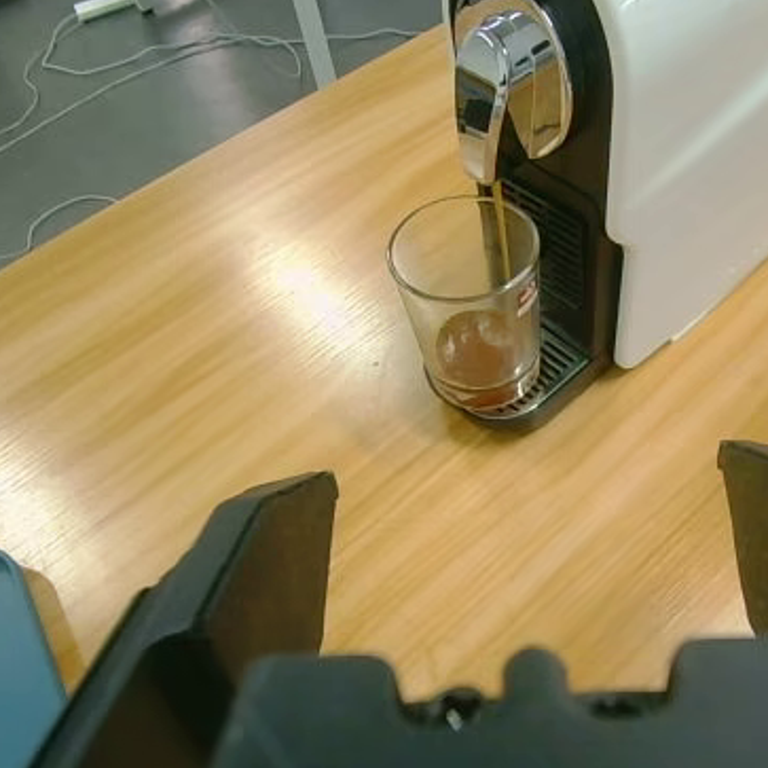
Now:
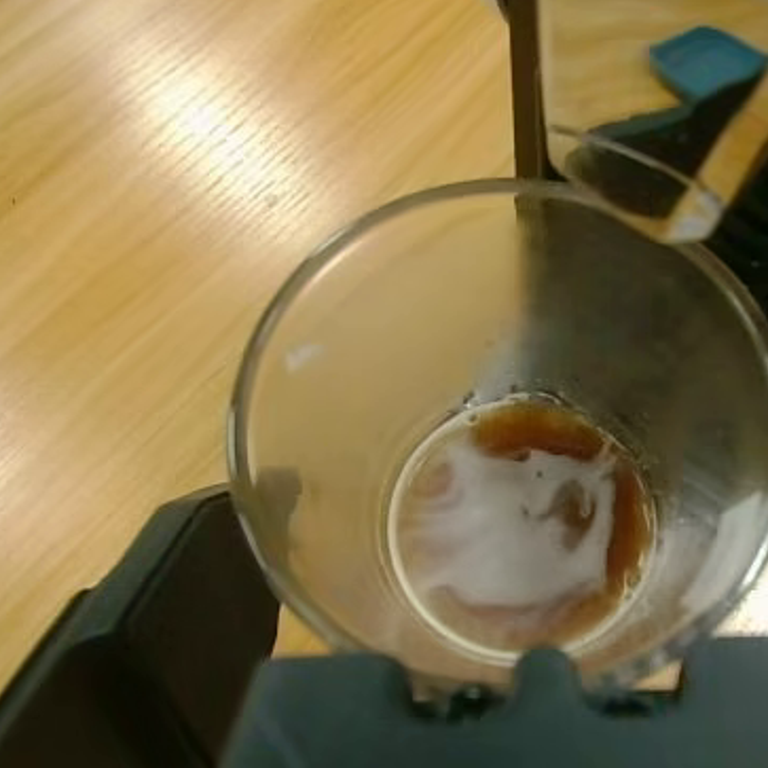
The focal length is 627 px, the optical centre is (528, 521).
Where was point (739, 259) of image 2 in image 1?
[535, 219]
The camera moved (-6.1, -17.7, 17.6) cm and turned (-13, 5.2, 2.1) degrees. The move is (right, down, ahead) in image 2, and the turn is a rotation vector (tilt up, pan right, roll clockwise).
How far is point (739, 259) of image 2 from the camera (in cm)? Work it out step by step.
Same point in image 1: (535, 219)
Lens distortion: small
Corrected for the turn = (535, 219) rotated by (13, -5.2, -2.1) degrees = (459, 17)
Parallax in x = 459 - 739 = -280 px
Pixels from centre = 459 - 528 = -69 px
Depth = (focal length × move right - pixels from centre × move ahead) / parallax = (627 × (-6.1) - (-69) × 17.6) / (-280) = (-3824.7 - (-1214.4)) / (-280) = -2610.3 / (-280) = 9.3 cm
